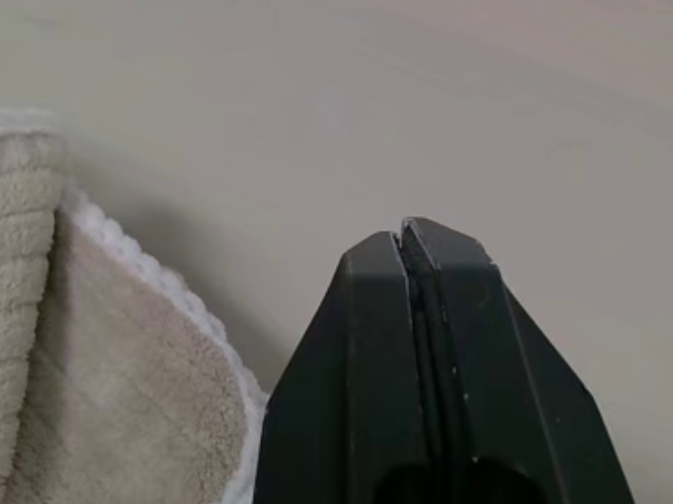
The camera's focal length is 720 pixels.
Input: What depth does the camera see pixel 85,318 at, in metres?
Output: 0.181 m
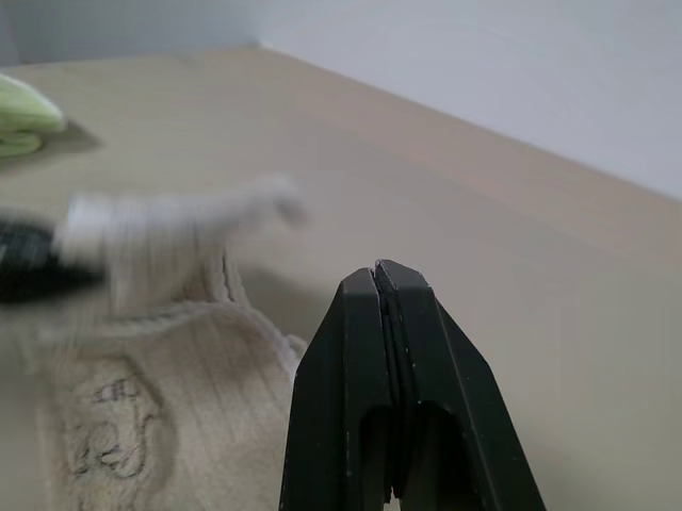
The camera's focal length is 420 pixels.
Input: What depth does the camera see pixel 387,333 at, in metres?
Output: 0.071 m
